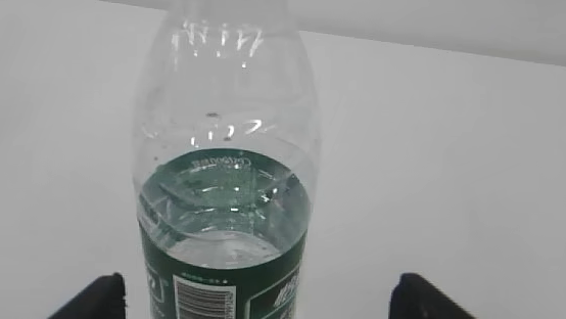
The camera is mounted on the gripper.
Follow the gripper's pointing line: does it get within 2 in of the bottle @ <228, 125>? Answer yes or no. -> Yes
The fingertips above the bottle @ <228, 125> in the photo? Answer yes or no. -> No
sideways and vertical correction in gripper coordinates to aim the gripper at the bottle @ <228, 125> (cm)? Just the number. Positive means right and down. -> (-1, 3)
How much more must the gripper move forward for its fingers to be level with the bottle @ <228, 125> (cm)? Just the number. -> 23
